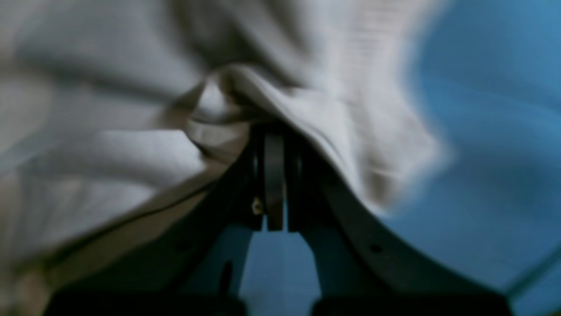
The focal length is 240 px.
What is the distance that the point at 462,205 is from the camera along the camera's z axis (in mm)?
152

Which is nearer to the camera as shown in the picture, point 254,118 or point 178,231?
point 178,231

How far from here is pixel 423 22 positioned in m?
0.124

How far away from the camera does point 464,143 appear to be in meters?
0.143

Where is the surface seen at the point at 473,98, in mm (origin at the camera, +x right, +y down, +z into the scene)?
(111, -35, 138)

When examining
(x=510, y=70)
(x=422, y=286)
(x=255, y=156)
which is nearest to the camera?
(x=422, y=286)

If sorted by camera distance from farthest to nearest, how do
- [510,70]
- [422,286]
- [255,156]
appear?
1. [510,70]
2. [255,156]
3. [422,286]

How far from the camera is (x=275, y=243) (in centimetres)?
13.3

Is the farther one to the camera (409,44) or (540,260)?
(540,260)

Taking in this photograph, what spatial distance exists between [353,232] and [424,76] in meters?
0.111

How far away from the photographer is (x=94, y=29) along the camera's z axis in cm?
9.7

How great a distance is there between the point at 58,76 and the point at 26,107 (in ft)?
0.063

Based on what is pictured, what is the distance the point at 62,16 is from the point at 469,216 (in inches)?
9.38

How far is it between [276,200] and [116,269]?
5.6 cm

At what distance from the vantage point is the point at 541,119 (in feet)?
0.491

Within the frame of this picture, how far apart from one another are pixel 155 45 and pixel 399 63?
0.112m

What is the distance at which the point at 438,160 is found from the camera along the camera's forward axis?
14.1 cm

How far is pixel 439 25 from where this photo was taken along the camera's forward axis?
126 mm

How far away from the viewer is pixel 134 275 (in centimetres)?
4.9

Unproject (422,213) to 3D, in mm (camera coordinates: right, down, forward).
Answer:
(87, 34, 148)

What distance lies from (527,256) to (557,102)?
0.108m

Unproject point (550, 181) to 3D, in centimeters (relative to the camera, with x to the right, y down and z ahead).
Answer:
(18.5, 1.6, 16.1)

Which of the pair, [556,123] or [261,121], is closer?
[261,121]
